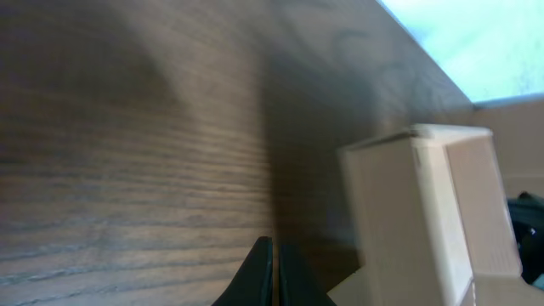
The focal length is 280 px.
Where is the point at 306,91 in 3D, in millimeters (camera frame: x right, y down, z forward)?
(30, -57, 254)

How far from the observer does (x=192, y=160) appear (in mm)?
169

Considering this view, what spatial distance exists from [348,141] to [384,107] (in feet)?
0.381

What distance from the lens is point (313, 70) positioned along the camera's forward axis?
0.263 metres

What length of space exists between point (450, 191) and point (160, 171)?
0.256 metres

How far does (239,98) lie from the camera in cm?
19.7

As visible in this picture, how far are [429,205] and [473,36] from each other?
0.524 m

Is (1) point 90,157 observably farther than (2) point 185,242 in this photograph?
No

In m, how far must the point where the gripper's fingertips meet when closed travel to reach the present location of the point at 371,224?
0.068

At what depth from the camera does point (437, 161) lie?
0.812 feet

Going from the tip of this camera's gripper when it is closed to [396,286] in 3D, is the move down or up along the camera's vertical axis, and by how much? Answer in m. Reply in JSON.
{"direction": "down", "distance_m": 0.031}

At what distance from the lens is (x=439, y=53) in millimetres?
543

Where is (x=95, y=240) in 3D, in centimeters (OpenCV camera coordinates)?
(-8.5, 4.1, 13.1)

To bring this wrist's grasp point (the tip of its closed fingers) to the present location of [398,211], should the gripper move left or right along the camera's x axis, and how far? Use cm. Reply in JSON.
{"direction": "right", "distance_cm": 6.0}

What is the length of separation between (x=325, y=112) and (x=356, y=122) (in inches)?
2.55

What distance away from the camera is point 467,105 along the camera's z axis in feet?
2.596

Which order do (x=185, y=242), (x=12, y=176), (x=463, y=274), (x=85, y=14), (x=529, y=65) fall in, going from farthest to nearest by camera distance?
(x=529, y=65)
(x=463, y=274)
(x=185, y=242)
(x=85, y=14)
(x=12, y=176)

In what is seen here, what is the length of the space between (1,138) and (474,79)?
2.779 ft

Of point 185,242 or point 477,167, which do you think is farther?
point 477,167

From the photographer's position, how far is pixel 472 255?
263 millimetres

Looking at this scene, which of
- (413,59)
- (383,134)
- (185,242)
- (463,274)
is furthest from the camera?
(413,59)

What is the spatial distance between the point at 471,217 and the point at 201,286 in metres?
0.252

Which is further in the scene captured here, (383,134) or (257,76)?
(383,134)

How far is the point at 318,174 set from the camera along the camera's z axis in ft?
0.860

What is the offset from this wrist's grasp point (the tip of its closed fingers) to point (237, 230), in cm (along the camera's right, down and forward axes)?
(-2.4, 2.0, 9.6)

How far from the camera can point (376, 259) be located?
139 mm

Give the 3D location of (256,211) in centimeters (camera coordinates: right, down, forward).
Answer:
(-1.3, 4.3, 20.5)
